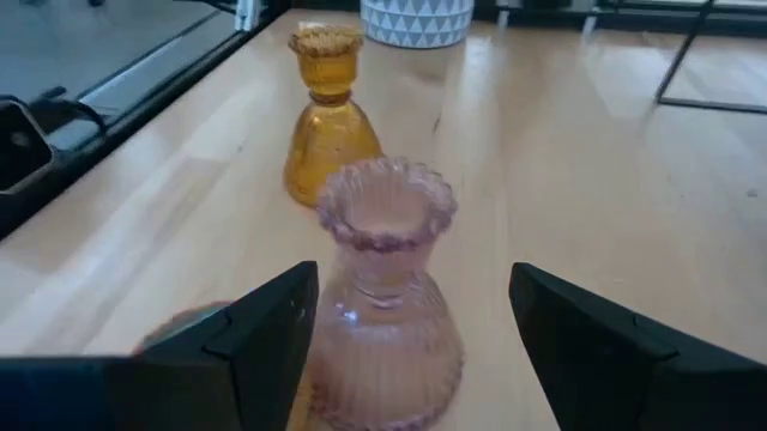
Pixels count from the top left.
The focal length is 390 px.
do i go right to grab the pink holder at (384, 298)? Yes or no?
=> No.
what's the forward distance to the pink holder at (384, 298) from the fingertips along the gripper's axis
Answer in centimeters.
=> About 0.8 centimeters.
